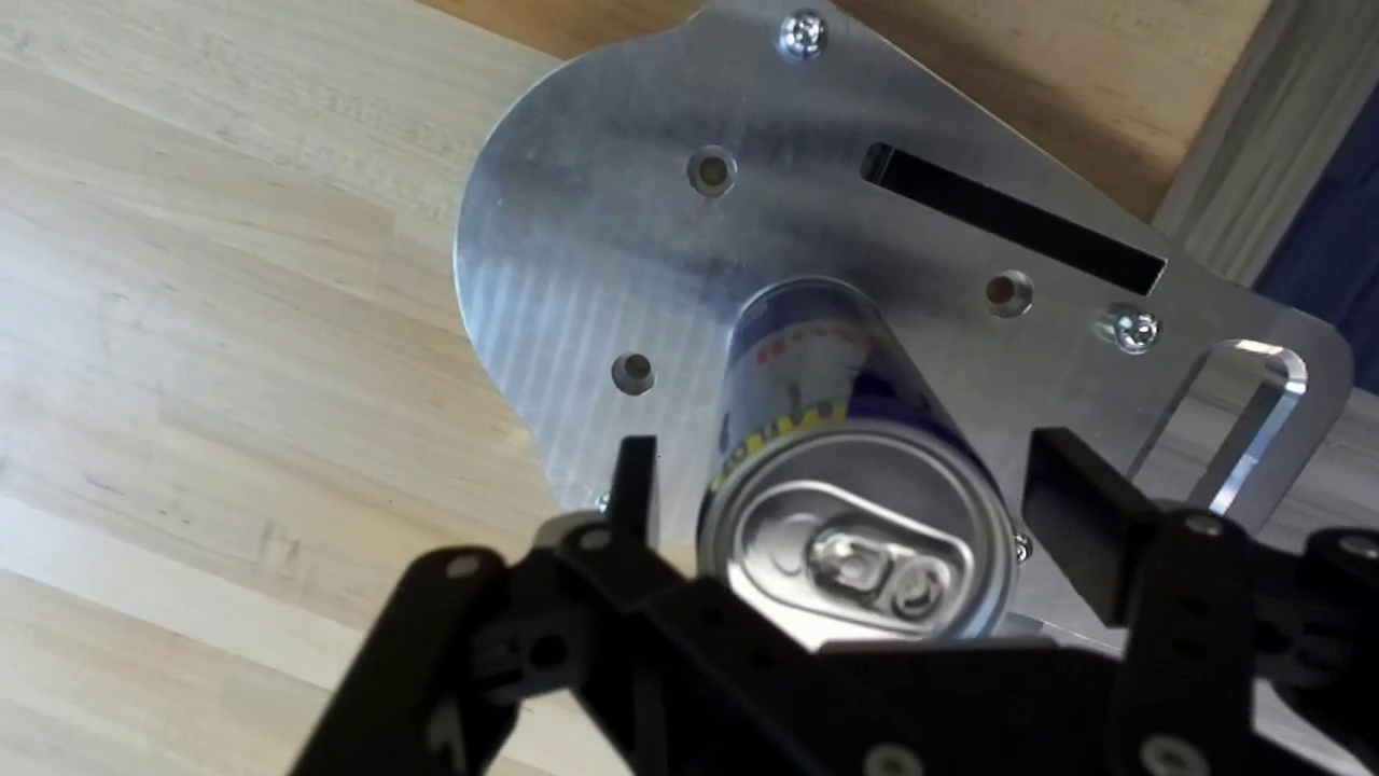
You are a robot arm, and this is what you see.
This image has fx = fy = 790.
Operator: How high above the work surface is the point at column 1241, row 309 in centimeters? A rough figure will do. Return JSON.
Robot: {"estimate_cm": 2}
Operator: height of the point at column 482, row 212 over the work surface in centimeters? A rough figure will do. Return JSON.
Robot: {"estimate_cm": 2}
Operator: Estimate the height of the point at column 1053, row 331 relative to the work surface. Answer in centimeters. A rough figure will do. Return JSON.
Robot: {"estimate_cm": 2}
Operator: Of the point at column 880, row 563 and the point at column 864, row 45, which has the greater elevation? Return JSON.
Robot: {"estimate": "point at column 880, row 563"}
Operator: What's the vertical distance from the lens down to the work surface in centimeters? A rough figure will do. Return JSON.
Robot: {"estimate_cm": 27}
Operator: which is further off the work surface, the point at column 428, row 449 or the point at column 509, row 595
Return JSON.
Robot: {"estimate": "point at column 509, row 595"}
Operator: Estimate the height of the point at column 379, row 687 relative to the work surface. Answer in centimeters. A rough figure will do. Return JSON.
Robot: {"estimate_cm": 20}
